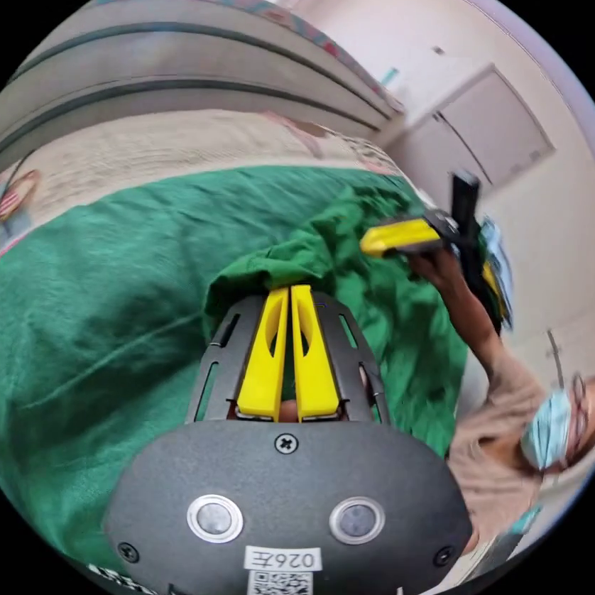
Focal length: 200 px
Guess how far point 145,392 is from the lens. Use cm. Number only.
16.5
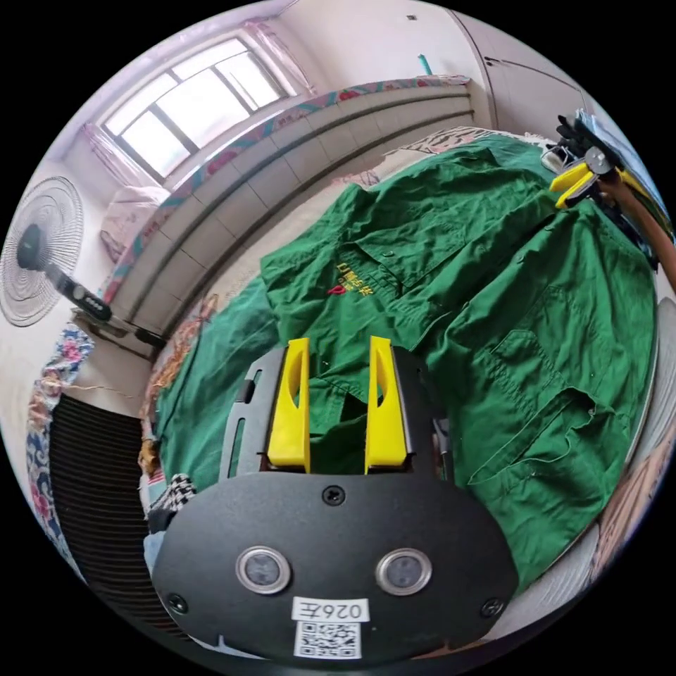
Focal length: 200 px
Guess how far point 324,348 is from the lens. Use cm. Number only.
30.9
